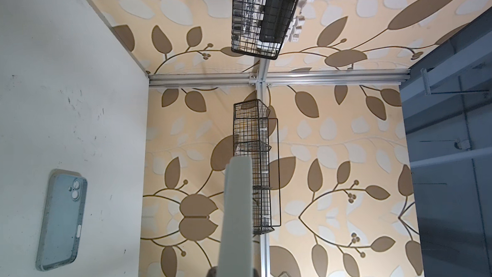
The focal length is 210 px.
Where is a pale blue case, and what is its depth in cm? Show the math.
Position in the image: (61, 220)
Edges: (42, 218), (82, 225)
Span in the image = sqrt((82 - 42)^2 + (225 - 218)^2) = 41 px
True span: about 7.5 cm
Depth = focal length * true span / span in the image = 210 * 7.5 / 41 = 38.4 cm
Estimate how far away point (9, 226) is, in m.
0.291
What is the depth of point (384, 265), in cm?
68.9
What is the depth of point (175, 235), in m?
0.729
